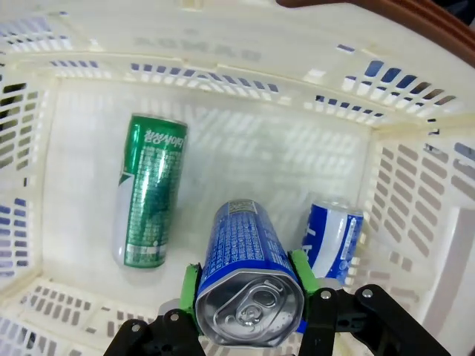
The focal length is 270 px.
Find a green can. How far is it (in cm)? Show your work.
Pixel: (149, 181)
Endpoints: (118, 187), (176, 196)
Span in the image = √((176 - 118)² + (196 - 187)²) = 59 px
Physical span ≈ 5.0 cm
Depth = focal length × physical span / span in the image = 270 × 5.0 / 59 = 22.9 cm
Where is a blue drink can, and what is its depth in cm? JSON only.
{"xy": [249, 298], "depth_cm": 10.0}
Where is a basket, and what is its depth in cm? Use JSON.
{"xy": [329, 99], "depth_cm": 20.1}
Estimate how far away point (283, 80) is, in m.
0.176
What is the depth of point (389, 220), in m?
0.224
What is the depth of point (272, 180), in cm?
26.3
